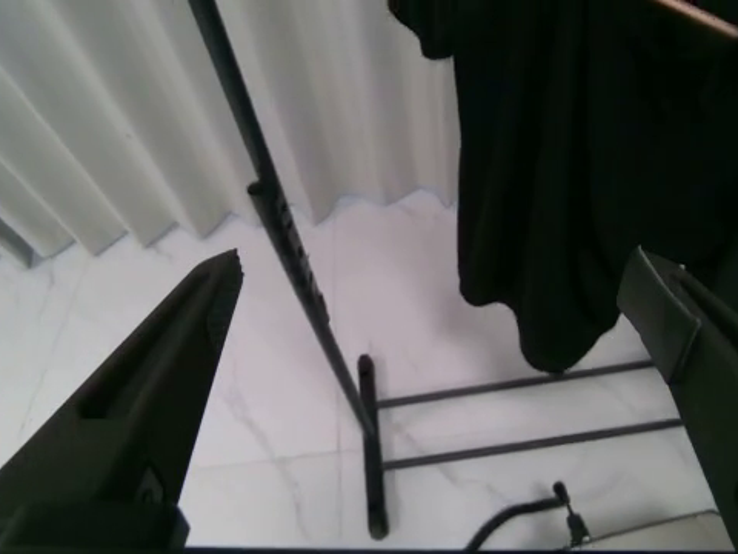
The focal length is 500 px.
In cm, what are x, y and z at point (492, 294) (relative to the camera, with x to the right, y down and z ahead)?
(20.1, 2.9, 79.8)

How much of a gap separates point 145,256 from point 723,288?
1.498m

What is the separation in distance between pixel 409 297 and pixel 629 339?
0.547 m

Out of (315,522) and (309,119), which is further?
(309,119)

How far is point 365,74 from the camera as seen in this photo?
1.220 metres

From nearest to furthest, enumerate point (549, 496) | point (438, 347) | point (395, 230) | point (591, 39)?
point (591, 39)
point (549, 496)
point (438, 347)
point (395, 230)

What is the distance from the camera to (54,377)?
1.333 meters

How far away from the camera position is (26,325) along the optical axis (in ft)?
4.755

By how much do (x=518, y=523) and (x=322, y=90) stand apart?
3.583ft

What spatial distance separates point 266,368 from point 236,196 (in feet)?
1.759

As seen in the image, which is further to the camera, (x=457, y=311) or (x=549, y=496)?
(x=457, y=311)

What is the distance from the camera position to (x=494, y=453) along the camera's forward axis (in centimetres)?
105.0

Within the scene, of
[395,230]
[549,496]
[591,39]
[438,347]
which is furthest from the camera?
[395,230]

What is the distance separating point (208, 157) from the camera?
4.562ft

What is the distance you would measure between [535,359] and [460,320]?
483 mm

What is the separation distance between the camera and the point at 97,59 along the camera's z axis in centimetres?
113.0

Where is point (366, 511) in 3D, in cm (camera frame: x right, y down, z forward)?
(-0.3, 46.6, 99.1)

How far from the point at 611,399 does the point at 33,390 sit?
56.01 inches

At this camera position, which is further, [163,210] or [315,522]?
[163,210]

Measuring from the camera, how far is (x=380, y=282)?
137.4cm

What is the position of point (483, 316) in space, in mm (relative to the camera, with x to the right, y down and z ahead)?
(293, 100, 1260)

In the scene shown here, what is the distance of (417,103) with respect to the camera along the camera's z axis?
1.328m

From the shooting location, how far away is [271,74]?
1.204 m
